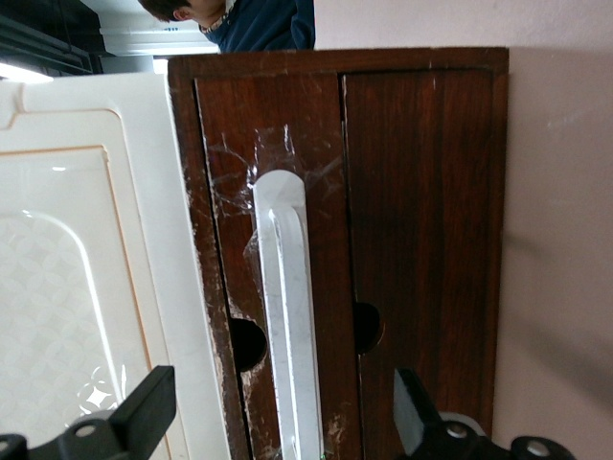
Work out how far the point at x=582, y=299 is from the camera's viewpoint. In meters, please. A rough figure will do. 0.21 meters.
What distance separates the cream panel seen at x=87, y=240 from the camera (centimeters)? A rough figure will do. 21 centimeters.
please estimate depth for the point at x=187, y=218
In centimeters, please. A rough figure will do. 22 centimeters.
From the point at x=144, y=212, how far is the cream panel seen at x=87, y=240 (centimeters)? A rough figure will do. 4 centimeters.
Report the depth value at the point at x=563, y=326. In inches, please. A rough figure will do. 9 inches.
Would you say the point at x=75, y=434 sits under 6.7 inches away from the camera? Yes.
